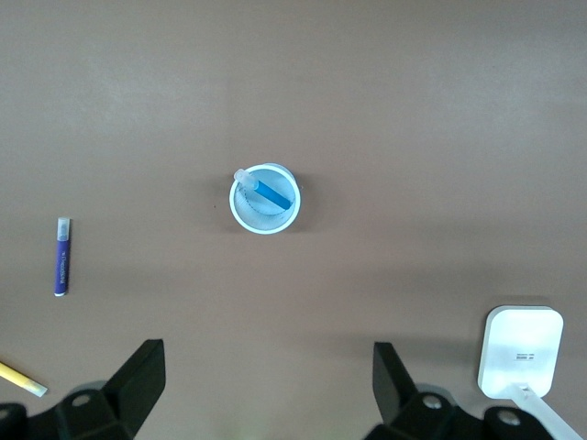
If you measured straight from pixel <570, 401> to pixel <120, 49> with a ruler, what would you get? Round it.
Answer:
around 0.93 metres
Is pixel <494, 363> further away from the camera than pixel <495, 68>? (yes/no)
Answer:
yes
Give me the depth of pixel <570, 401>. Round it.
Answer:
around 0.62 metres
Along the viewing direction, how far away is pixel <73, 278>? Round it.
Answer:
around 0.58 metres
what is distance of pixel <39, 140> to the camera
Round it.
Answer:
around 0.53 metres
